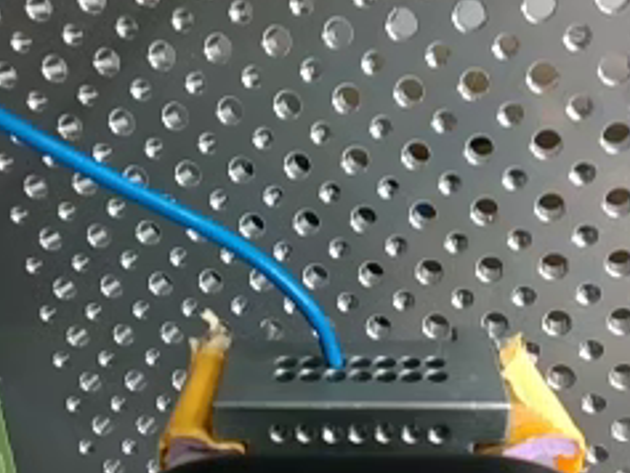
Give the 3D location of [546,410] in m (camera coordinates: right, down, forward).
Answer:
(0.033, 0.025, 0.114)

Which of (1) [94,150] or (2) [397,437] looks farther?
(1) [94,150]

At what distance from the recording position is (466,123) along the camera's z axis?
247 mm

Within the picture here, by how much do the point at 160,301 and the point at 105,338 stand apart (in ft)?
0.10

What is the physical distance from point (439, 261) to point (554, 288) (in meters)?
0.04

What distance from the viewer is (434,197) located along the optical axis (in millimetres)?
258

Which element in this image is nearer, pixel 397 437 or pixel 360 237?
pixel 397 437

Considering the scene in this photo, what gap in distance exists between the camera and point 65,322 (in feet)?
1.03

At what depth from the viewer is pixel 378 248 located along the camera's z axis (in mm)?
269

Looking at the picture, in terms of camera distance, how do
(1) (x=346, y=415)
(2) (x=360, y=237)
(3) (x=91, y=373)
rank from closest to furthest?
1. (1) (x=346, y=415)
2. (2) (x=360, y=237)
3. (3) (x=91, y=373)

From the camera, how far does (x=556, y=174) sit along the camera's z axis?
0.804 ft

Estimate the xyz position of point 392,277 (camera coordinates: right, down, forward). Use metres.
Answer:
(0.026, 0.014, 0.271)

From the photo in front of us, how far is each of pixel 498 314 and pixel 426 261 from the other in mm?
30

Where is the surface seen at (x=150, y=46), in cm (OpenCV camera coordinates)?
(-5.4, -6.2, 26.7)

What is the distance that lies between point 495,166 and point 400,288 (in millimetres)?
53

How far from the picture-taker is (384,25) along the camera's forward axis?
245mm

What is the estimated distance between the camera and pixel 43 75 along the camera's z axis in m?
0.28

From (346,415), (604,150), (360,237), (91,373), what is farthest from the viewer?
(91,373)

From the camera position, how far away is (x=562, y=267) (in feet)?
0.85

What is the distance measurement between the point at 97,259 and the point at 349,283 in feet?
0.32

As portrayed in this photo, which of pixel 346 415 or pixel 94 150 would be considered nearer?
pixel 346 415

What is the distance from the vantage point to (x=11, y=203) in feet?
0.99
